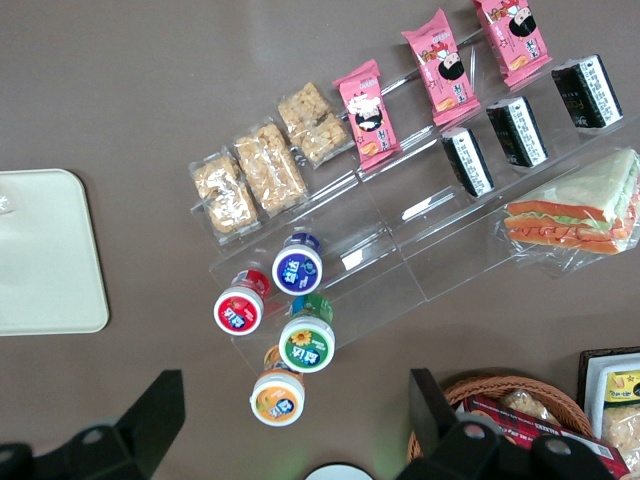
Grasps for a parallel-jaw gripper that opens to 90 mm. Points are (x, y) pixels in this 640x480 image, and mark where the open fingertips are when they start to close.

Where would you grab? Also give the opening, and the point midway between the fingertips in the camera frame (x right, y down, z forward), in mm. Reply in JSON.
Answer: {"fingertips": [[344, 132], [391, 110]], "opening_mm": 68, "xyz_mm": [57, -159, 513]}

